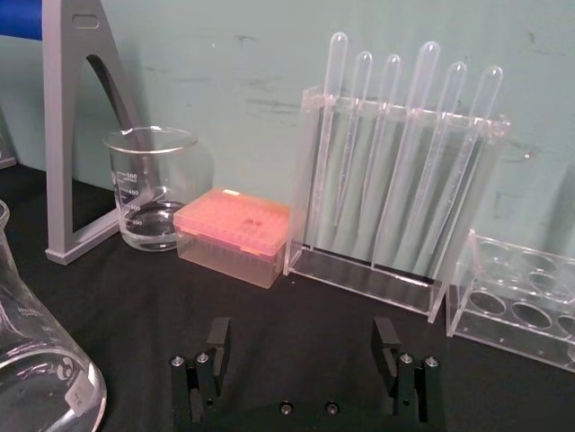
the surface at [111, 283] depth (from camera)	0.342 m
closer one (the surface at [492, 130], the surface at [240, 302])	The surface at [492, 130]
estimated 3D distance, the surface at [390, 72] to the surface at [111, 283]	0.327 m
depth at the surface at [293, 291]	0.355 m
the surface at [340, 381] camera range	0.270 m
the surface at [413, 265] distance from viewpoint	0.391 m
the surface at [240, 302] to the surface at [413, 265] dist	0.195 m
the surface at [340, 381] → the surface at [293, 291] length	0.105 m
